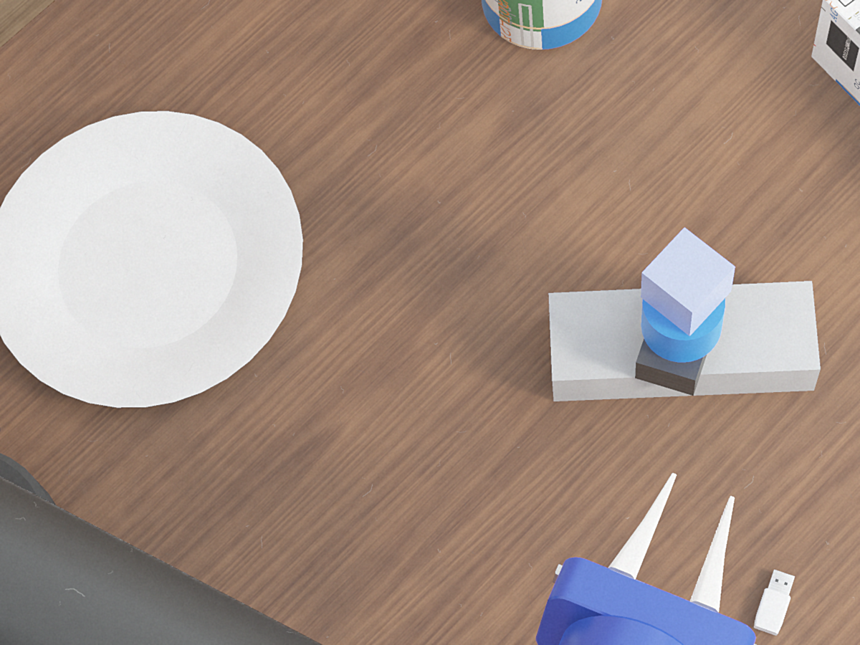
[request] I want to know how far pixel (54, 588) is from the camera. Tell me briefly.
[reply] In this image, the depth of pixel (54, 588) is roughly 0.861m.
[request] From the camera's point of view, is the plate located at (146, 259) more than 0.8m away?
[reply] yes
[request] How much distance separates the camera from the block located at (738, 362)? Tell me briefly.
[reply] The block located at (738, 362) is at a depth of 1.115m.
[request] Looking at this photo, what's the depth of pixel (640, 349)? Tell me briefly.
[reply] From the lens, pixel (640, 349) is about 1.095m away.
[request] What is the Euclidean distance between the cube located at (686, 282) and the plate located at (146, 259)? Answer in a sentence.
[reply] The plate located at (146, 259) lies at a distance from the cube located at (686, 282) of about 0.355m.
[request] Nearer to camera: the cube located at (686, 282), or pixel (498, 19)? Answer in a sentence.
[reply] Of the cube located at (686, 282) and pixel (498, 19), the shallower in depth is the cube located at (686, 282).
